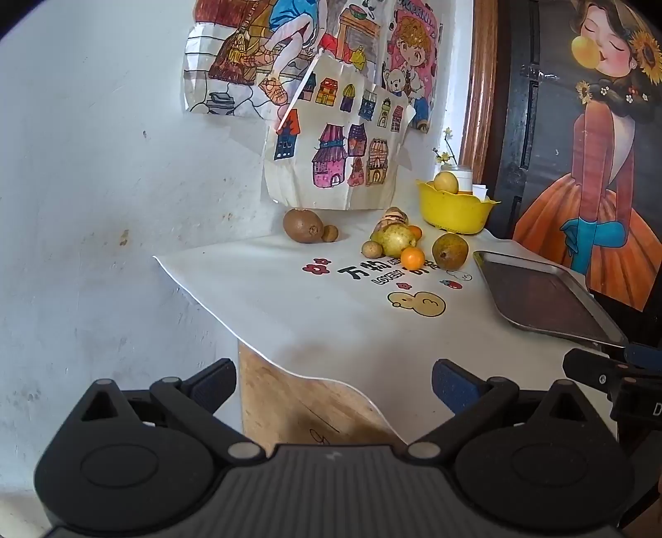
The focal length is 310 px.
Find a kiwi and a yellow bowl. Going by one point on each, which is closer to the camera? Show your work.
Kiwi: pixel (302, 224), depth ≈ 42.8 cm
Yellow bowl: pixel (460, 213), depth ≈ 64.1 cm
Depths: 42.8 < 64.1
Answer: kiwi
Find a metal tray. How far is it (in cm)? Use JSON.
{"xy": [536, 296], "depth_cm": 38.7}
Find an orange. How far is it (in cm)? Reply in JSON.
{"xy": [412, 258], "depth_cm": 40.1}
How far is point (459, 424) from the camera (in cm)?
6.9
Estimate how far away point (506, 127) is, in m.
0.81
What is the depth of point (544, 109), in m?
0.70
